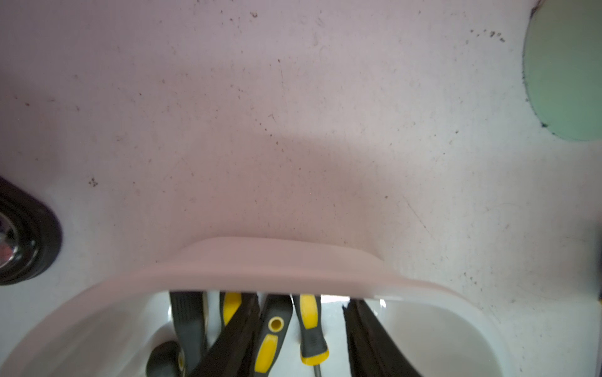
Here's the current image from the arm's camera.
Query: Which is farther from the spot the photo was taken from, pixel x=163, y=365 or pixel x=478, y=262?
Result: pixel x=478, y=262
Query: Am I right that pixel x=490, y=341 is closer to the camera than pixel x=304, y=314, or not?
Result: yes
Query: Which is the closer of the two, pixel x=546, y=307 or pixel x=122, y=117?
Result: pixel x=122, y=117
Query: What is the depth value of pixel x=283, y=51? (in meters)
Result: 0.116
Query: Between pixel x=163, y=365 and pixel x=304, y=314, how far is it? (in meters)
Result: 0.076
